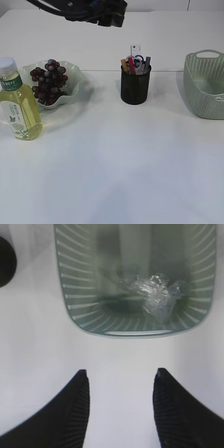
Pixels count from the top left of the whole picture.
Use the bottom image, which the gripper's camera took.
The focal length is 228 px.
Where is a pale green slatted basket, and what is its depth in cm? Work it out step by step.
Pixel: (67, 294)
Edge pixels: (60, 280), (214, 280)
Size in the image = 214 - 60 = 154 px
Actual size: about 15.3 cm
Distance = focal length * actual size / size in the image = 228 * 15.3 / 154 = 22.7 cm
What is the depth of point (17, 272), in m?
0.342
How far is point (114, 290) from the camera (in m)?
0.318
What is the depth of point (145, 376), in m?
0.321
